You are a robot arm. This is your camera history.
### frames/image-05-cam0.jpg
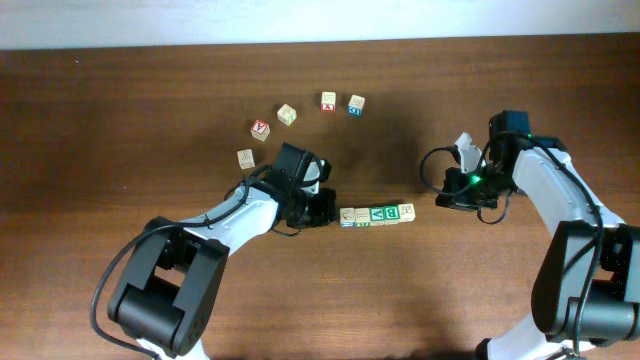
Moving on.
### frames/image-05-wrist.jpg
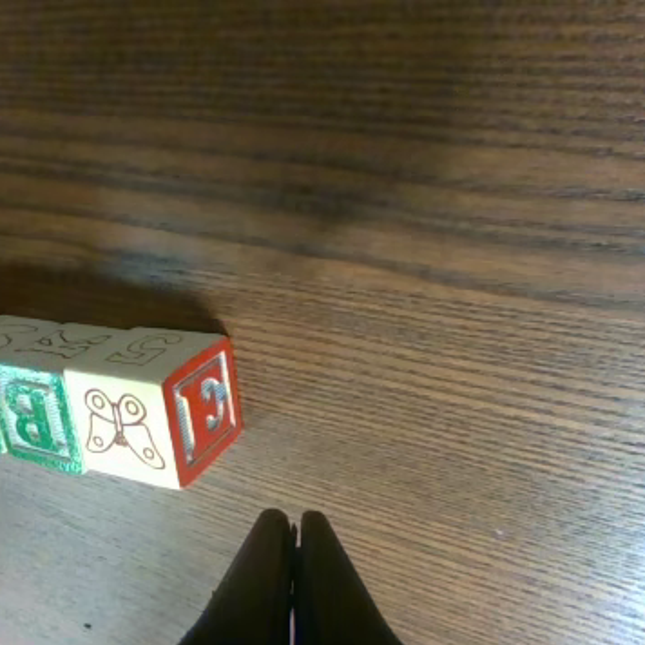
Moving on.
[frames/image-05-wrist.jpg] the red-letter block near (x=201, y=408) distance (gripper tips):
2.2 inches
